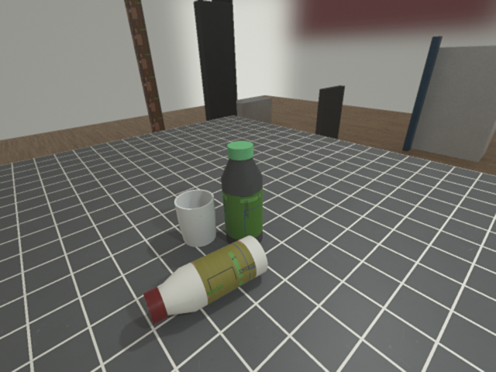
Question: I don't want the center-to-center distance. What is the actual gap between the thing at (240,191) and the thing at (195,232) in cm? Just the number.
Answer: 1.2

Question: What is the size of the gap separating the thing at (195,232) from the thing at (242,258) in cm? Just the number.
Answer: 4.8

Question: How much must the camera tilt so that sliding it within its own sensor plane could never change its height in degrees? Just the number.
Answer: 62

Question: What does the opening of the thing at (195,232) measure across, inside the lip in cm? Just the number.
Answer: 4.7

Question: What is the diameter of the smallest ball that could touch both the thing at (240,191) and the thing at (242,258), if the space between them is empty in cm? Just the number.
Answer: 1.5

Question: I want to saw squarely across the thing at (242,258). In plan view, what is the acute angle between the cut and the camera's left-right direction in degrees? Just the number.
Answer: 57

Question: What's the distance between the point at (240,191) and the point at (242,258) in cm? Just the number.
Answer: 7.5

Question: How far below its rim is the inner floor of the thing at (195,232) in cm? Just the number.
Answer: 5.9

